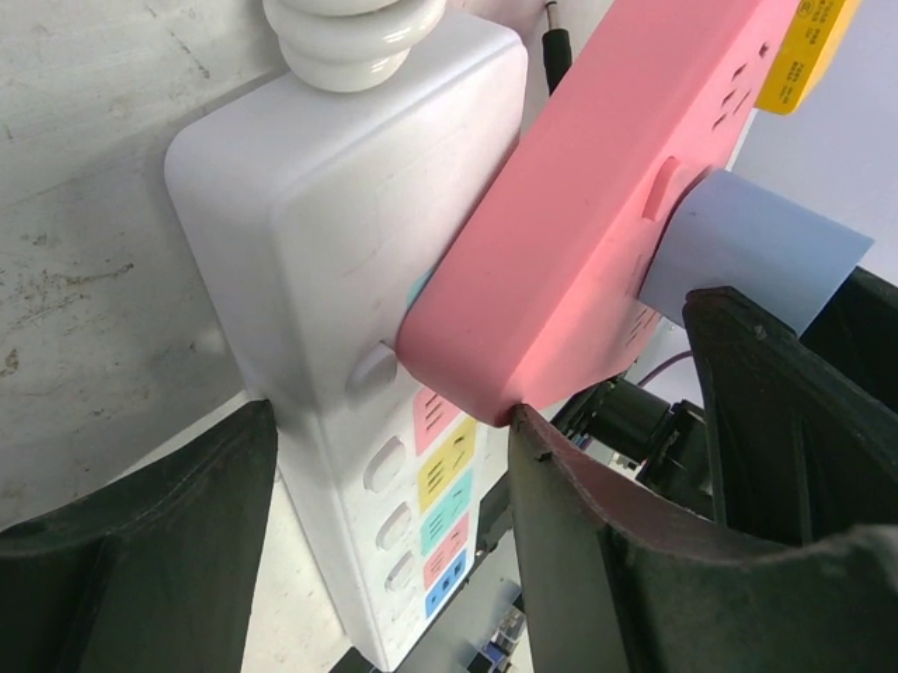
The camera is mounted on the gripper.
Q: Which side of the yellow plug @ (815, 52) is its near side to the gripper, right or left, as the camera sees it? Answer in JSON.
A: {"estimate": "left"}
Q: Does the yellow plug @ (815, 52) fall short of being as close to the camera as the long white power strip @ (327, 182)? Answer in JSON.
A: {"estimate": "yes"}
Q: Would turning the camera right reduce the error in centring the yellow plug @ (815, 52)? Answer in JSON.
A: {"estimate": "yes"}
